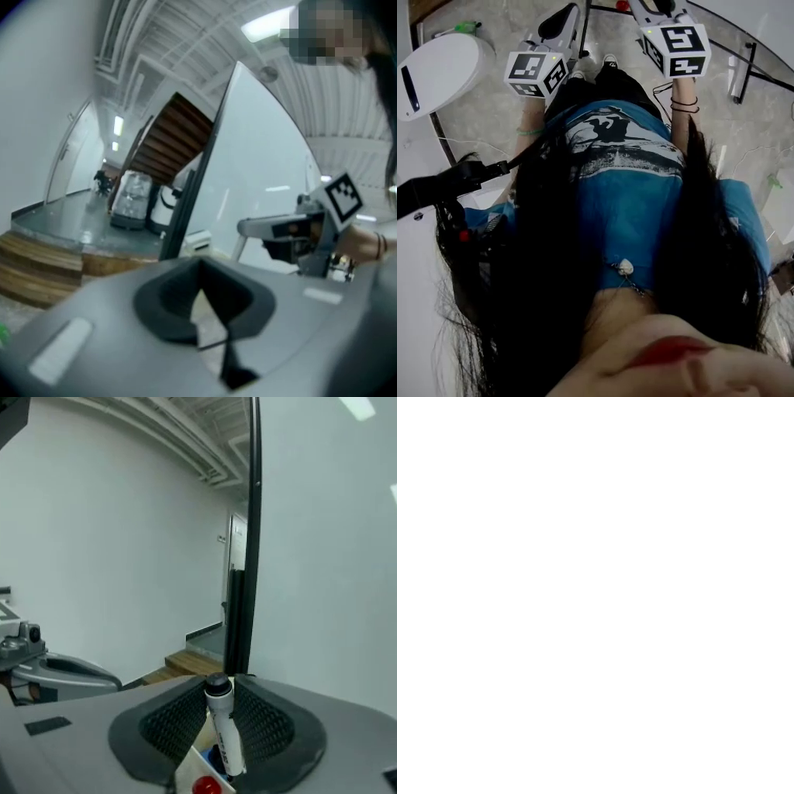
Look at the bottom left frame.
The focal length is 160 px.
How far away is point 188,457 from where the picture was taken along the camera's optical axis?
1577 mm

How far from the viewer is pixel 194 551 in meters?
2.059

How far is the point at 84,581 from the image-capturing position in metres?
1.134

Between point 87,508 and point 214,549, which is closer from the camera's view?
point 87,508

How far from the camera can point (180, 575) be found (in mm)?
1927

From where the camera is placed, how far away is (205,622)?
7.860 ft

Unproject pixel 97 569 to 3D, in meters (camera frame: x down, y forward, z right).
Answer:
(-0.207, 1.202, -0.829)

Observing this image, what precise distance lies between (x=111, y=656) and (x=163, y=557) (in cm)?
111.9

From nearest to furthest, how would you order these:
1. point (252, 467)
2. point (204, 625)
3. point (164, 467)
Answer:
point (252, 467) < point (164, 467) < point (204, 625)

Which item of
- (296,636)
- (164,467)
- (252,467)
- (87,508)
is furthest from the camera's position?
(164,467)

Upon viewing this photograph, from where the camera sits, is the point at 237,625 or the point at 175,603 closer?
the point at 237,625

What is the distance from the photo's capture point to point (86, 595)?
1.157 meters

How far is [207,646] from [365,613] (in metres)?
2.020

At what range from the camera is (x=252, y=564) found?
0.187m

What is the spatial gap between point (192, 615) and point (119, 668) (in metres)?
1.112

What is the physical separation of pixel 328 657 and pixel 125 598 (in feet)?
5.018

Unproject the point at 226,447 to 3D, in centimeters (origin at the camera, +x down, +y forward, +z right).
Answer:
(-181.8, 151.4, 28.4)

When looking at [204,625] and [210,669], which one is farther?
[204,625]

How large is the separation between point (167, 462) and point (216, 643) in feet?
7.651

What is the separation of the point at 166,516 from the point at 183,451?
851mm

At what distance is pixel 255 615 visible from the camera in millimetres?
186

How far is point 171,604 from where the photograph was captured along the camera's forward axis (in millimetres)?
1857

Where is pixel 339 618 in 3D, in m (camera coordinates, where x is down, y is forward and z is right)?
(0.021, 0.108, 0.124)
